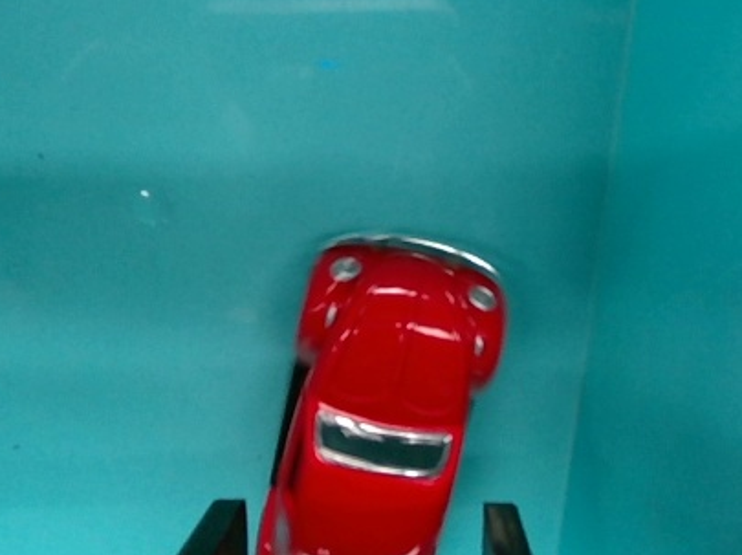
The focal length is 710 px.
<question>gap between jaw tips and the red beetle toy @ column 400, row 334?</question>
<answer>49 mm</answer>
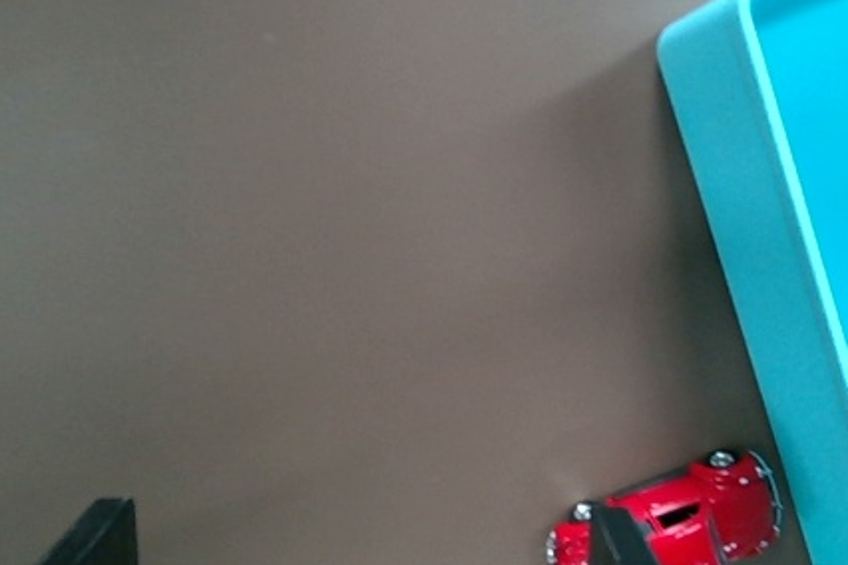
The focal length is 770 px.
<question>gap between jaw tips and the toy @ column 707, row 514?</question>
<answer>160 mm</answer>
